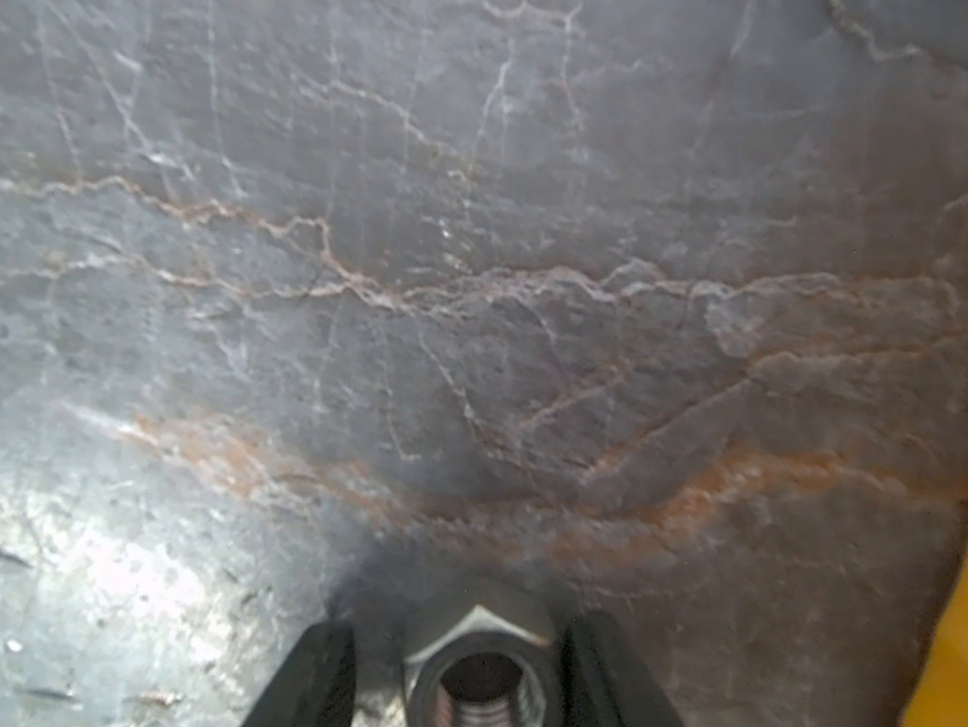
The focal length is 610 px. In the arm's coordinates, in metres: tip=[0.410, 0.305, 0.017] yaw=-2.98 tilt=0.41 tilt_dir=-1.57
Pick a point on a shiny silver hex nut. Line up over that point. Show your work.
Shiny silver hex nut: pixel (482, 641)
Where the gripper would land: (464, 672)
Offset right in the picture ≈ 0.001 m
Offset up in the picture ≈ 0.008 m
Picture right, in the arm's axes = (cos(yaw), sin(yaw)) = (cos(-2.98), sin(-2.98)) = (-0.987, -0.161)
Picture up, in the arm's axes = (-sin(yaw), cos(yaw)) = (0.161, -0.987)
Move = offset right · picture right + offset up · picture up = 0.001 · (-0.987, -0.161) + 0.008 · (0.161, -0.987) = (0.000, -0.008) m
Target = tip + move = (0.410, 0.305) + (0.000, -0.008) = (0.410, 0.297) m
Distance to move = √(0.000² + (-0.008)²) = 0.008 m
Lined up before the move (within 0.02 m)? 0.008 < 0.02, so yes
